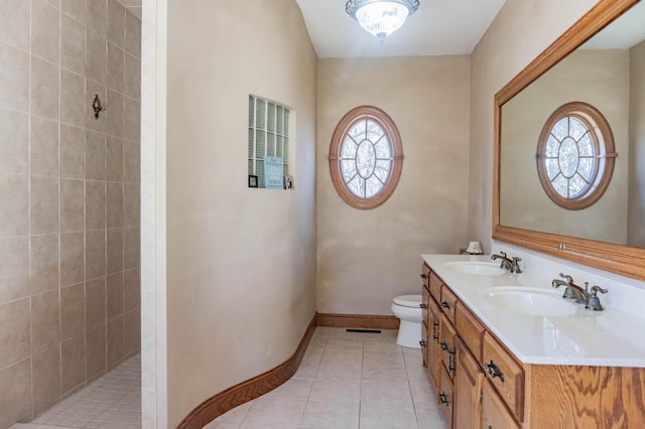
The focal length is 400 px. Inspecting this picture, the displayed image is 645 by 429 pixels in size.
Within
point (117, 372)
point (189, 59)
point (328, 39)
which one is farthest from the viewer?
point (328, 39)

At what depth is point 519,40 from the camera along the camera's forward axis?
2.58 meters

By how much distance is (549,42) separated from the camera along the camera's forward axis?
6.95ft

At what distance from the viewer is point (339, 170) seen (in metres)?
4.07

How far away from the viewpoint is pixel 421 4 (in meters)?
2.99

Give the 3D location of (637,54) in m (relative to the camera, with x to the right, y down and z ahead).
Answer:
(1.11, -0.57, 1.41)

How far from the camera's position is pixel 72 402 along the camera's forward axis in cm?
247

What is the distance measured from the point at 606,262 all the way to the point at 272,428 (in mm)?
1827

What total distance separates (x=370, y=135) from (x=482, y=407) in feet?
9.88

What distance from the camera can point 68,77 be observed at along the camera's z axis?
252 cm

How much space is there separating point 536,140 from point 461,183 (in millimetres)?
1723

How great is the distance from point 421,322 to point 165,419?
2.14 metres

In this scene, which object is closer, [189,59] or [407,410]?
[189,59]

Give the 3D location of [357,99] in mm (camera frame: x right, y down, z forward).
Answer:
(353, -1173, 4047)

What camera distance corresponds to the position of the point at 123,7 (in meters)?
3.03

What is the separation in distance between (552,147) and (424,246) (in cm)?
208

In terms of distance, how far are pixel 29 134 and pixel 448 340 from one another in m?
2.56

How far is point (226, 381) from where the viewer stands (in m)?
2.34

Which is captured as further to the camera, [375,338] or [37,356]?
[375,338]

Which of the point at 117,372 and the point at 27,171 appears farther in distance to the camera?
the point at 117,372

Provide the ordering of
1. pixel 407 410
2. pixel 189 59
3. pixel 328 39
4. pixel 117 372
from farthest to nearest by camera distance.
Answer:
1. pixel 328 39
2. pixel 117 372
3. pixel 407 410
4. pixel 189 59

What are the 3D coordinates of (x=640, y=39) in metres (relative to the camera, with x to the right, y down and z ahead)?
(1.11, -0.61, 1.39)

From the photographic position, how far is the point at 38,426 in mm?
2166
